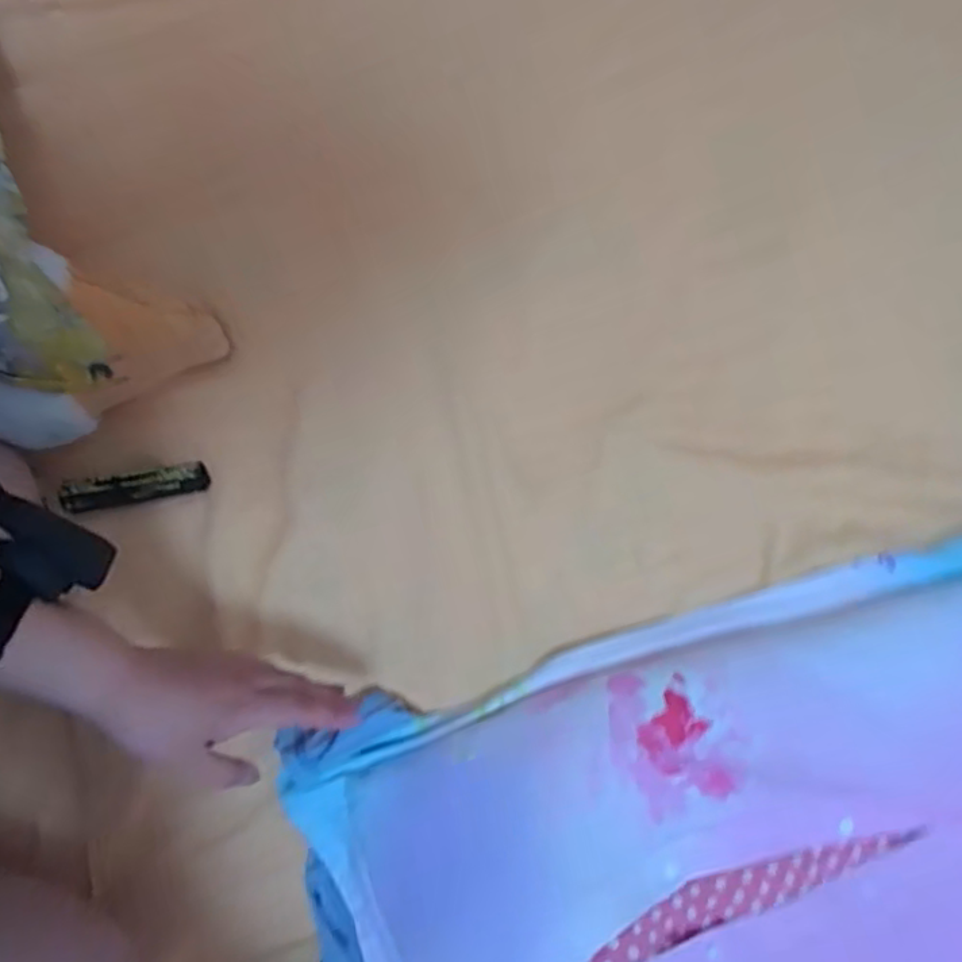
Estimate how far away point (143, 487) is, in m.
0.624
